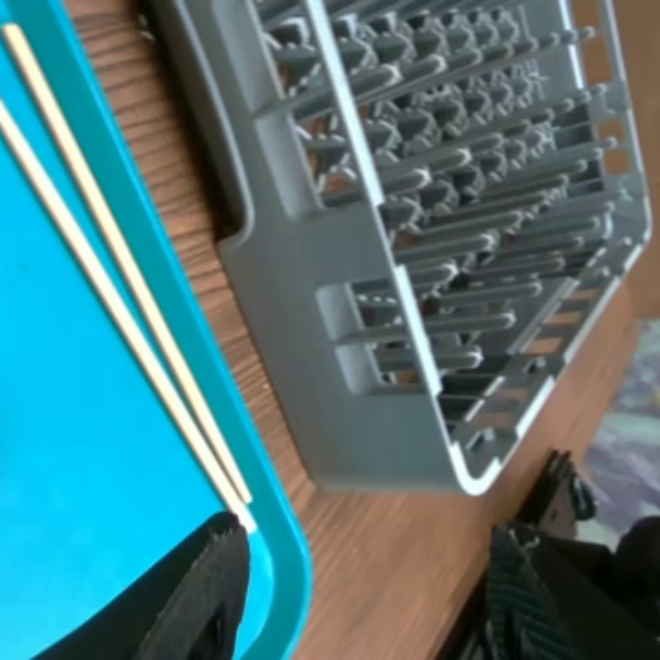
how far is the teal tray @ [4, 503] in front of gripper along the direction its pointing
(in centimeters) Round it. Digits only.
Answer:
10
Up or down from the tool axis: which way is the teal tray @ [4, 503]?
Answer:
down
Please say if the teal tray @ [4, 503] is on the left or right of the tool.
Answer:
left
